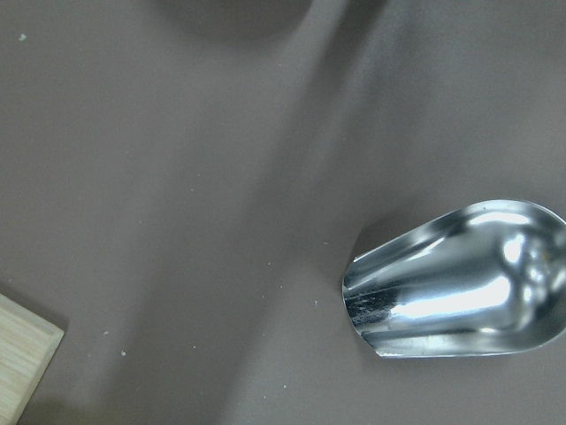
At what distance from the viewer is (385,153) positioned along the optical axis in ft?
0.963

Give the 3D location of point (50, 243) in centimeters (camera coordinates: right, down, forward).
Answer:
(-16.9, 2.3, 29.6)

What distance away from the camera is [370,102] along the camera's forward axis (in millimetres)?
296

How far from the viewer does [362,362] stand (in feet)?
0.933

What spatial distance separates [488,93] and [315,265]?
6.92 inches

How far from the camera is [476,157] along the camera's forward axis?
29.2cm

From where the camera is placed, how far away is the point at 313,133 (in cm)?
29.6

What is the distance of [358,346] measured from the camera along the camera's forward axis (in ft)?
0.936

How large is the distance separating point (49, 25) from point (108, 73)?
0.060 meters

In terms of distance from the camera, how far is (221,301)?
0.290m

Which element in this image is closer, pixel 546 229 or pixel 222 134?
pixel 546 229

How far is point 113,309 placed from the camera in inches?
11.50

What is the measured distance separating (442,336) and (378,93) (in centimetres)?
17.3

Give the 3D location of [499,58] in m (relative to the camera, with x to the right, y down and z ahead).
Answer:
(0.156, -0.110, 0.296)

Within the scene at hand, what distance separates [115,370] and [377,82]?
0.913ft

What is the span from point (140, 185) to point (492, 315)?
0.841 feet

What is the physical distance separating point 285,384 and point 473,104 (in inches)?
9.45

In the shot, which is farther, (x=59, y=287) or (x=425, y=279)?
(x=59, y=287)

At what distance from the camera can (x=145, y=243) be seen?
29.4 centimetres

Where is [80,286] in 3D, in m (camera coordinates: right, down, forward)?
(-0.147, 0.054, 0.294)
